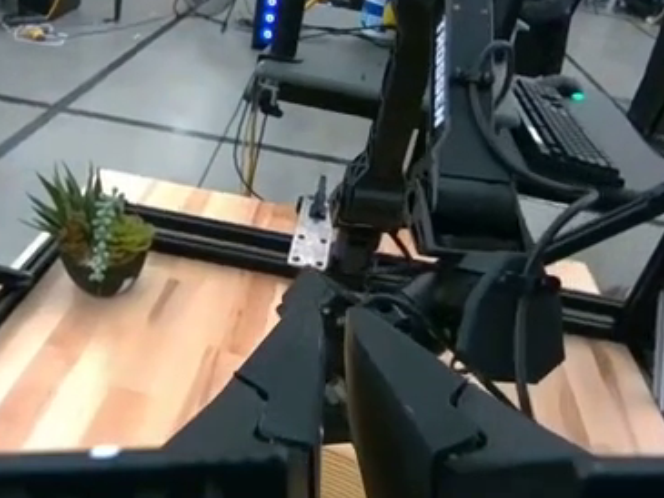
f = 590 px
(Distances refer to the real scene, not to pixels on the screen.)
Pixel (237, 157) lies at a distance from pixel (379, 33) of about 1.70 m.
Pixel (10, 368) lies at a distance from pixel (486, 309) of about 0.46 m.
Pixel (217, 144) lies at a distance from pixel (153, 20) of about 2.19 m.
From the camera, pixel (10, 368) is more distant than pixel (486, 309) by 0.21 m.
